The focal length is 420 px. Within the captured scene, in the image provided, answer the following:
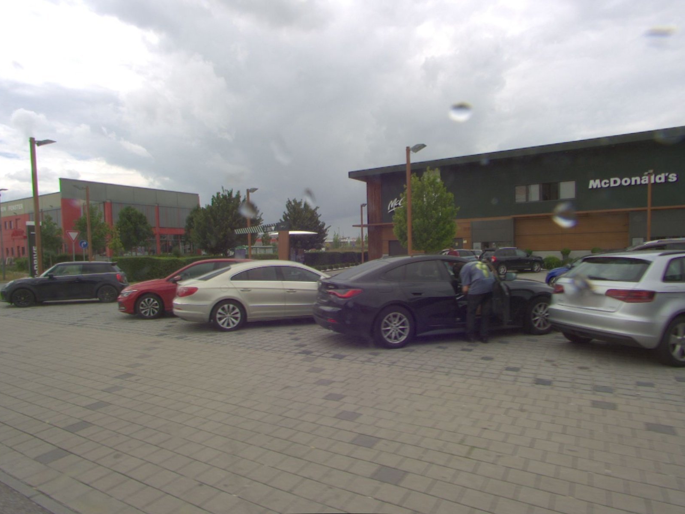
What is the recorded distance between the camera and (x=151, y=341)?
7.67 metres

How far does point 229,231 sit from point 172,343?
24823 mm

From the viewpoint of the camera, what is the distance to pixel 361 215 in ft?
133

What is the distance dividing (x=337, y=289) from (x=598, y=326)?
367 cm

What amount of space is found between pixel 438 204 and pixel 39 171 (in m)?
16.9

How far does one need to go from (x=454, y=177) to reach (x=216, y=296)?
34.6 m

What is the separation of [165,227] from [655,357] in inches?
2918

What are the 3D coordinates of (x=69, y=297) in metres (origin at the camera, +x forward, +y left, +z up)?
(14.29, 9.40, -1.32)

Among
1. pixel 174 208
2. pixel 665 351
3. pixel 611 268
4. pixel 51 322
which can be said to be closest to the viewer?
pixel 665 351

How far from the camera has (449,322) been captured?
6.92m

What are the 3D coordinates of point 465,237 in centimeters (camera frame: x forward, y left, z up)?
(3920, -1138, 167)

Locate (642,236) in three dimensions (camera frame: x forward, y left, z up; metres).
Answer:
(31.48, -22.19, 1.44)

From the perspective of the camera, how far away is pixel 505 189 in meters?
37.3

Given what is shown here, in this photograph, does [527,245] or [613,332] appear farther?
[527,245]

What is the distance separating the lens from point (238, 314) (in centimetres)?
855

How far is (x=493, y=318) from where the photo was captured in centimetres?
724

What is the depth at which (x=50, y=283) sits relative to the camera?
14077 millimetres

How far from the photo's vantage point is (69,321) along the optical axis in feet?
34.3

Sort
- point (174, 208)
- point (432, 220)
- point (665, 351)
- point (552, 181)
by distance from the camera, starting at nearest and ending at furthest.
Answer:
1. point (665, 351)
2. point (432, 220)
3. point (552, 181)
4. point (174, 208)

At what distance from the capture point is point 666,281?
5.46 meters

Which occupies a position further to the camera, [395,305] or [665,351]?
[395,305]

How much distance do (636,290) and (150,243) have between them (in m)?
62.5
